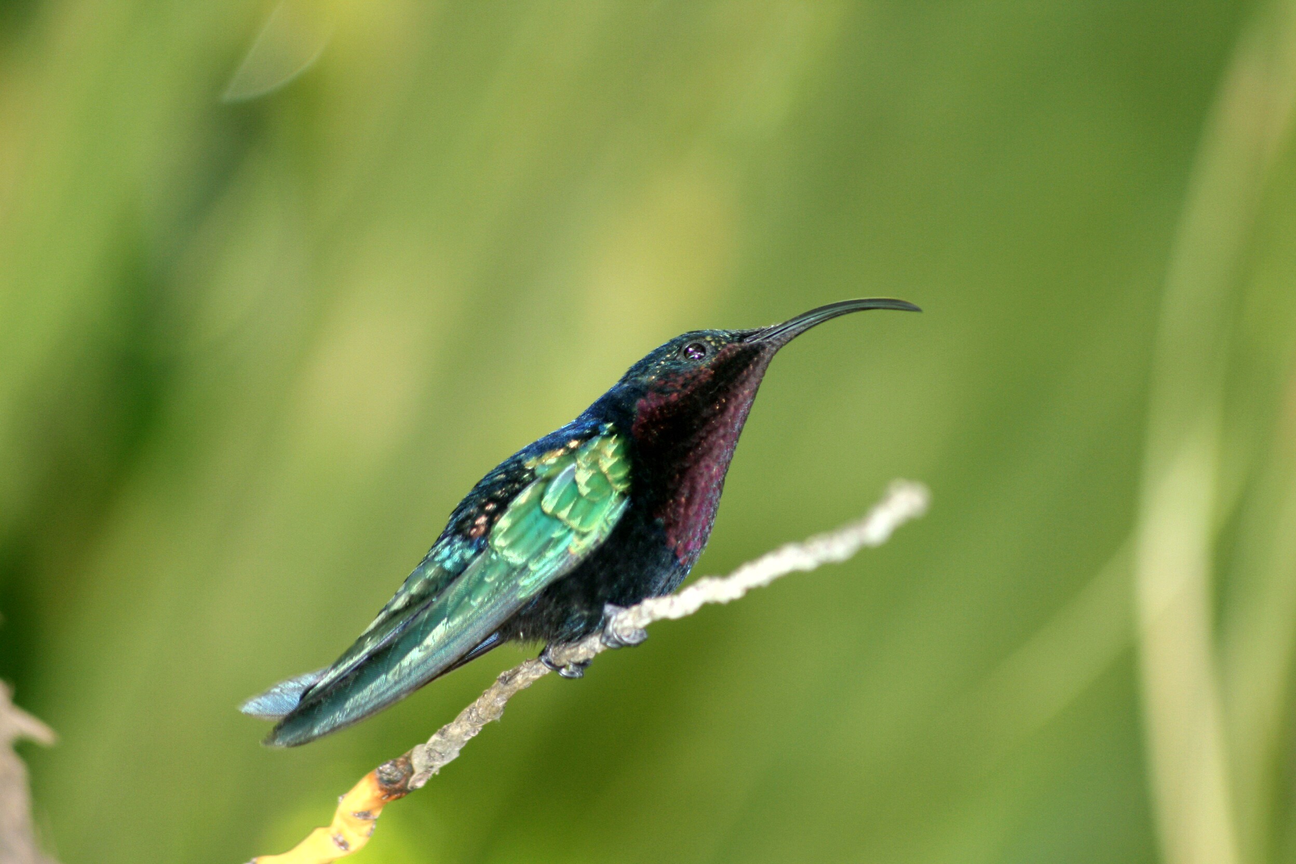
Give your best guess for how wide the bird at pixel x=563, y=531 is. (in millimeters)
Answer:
About 31 mm across.
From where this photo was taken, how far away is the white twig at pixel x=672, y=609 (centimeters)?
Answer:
Depth: 21.6 cm.
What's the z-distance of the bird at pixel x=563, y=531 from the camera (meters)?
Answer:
Maybe 0.261 m.
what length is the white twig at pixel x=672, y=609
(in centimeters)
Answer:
I make the white twig at pixel x=672, y=609 about 7.6 cm.
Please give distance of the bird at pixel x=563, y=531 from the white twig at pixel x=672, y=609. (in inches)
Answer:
Somewhere around 1.9 in.
